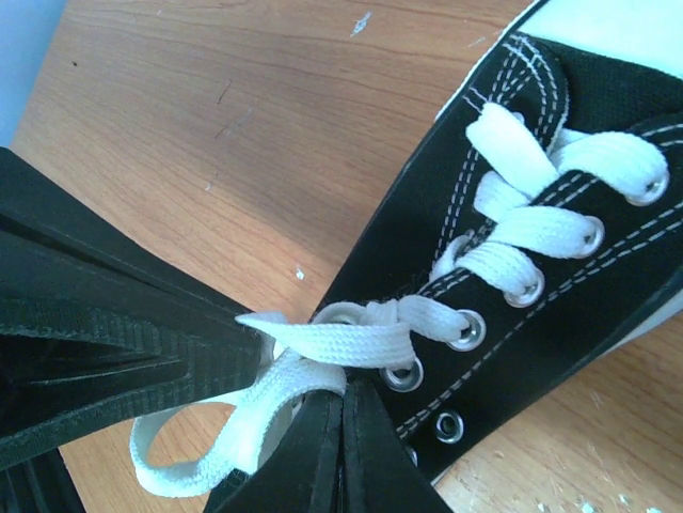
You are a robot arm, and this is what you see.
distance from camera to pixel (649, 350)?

That's 4.6 inches.

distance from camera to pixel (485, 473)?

That's 5.3 inches.

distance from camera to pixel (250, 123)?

That's 9.2 inches.

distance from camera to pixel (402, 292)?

That's 5.1 inches.

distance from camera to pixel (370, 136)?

That's 7.2 inches.

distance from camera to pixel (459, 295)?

That's 3.7 inches.

